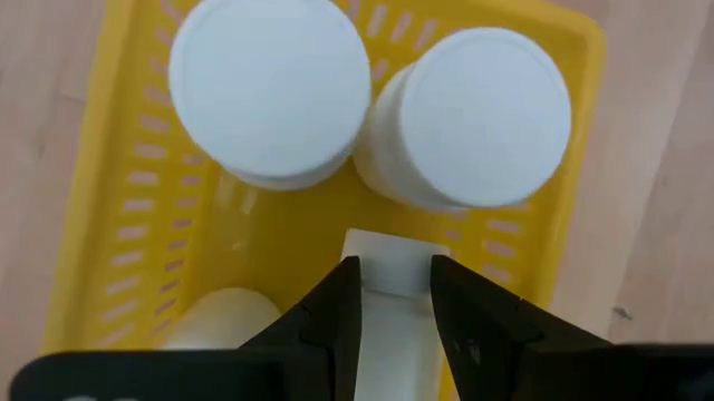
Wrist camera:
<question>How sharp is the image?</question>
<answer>Somewhat soft and blurry</answer>
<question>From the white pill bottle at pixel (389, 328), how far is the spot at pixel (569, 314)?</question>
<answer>9.7 cm</answer>
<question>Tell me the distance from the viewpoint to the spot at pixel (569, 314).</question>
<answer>15.3 cm</answer>
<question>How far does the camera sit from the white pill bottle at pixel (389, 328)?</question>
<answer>10.2 cm</answer>
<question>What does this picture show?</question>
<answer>A dark two-fingered gripper reaches into a yellow slotted plastic basket holding several white containers, on a wooden surface.</answer>
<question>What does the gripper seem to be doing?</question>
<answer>Grasping a white item in the basket</answer>
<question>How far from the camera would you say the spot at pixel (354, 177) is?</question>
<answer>13.4 cm</answer>
